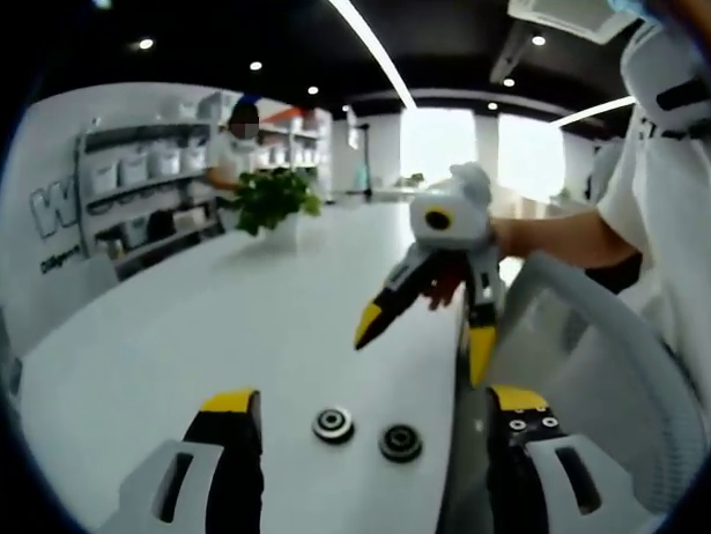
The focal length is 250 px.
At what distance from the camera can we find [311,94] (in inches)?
147.08

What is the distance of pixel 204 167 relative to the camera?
77.17 inches

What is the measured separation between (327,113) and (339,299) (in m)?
4.986

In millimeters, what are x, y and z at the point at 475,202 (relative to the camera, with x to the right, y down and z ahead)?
(106, -58, 196)

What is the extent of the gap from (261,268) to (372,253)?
346mm

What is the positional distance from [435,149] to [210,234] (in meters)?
4.275

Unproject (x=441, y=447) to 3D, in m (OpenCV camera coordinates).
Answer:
(0.087, 0.187, 0.193)

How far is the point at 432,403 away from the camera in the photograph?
0.251m

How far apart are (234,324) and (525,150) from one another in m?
5.492

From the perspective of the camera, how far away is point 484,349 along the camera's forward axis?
6.53 inches

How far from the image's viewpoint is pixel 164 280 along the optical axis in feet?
2.211

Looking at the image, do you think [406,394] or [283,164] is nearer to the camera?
[406,394]

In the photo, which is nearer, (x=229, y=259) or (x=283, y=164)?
(x=229, y=259)

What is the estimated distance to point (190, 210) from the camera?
211.6 cm

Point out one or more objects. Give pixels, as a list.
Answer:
- windows (435, 139)

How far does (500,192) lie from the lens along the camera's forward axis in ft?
13.739

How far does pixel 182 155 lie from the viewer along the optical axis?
5.549 feet

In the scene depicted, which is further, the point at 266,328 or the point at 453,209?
the point at 266,328
